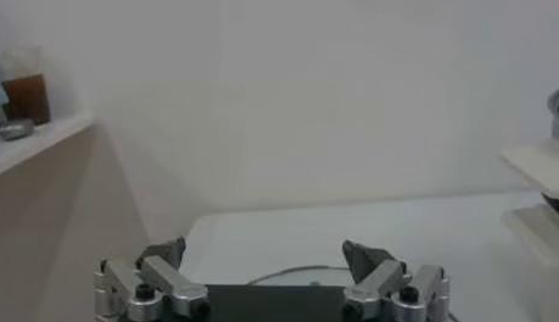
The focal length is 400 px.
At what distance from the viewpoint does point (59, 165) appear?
28.56 inches

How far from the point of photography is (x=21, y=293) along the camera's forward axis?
0.82 meters

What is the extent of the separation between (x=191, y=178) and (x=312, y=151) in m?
0.22

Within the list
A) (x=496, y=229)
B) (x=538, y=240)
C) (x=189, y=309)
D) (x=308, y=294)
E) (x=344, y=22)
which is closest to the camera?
(x=189, y=309)

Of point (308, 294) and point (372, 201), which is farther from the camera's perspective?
point (372, 201)

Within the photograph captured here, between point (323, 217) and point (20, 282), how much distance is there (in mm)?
663

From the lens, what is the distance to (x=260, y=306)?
0.511 feet

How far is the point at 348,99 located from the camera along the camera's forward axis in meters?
0.65

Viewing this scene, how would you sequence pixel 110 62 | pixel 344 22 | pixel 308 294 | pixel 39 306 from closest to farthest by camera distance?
1. pixel 308 294
2. pixel 344 22
3. pixel 110 62
4. pixel 39 306

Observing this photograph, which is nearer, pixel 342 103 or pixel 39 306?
pixel 342 103

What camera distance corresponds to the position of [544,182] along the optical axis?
0.917 feet

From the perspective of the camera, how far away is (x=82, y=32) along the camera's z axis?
64.6 cm

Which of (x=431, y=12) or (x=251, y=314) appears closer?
(x=251, y=314)

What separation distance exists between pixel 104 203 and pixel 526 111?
0.73m

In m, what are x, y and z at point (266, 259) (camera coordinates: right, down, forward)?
(-0.020, 0.137, 0.567)

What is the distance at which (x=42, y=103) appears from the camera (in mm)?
650

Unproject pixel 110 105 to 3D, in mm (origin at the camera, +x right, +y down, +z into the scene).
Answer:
(-299, -97, 682)

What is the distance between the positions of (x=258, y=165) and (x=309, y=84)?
16.2cm

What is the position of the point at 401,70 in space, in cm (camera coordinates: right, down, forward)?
(18.6, -14.0, 62.8)

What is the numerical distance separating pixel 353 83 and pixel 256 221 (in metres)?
0.27

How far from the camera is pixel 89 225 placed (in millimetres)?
759

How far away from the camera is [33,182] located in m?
0.74

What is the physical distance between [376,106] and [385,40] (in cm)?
10.1
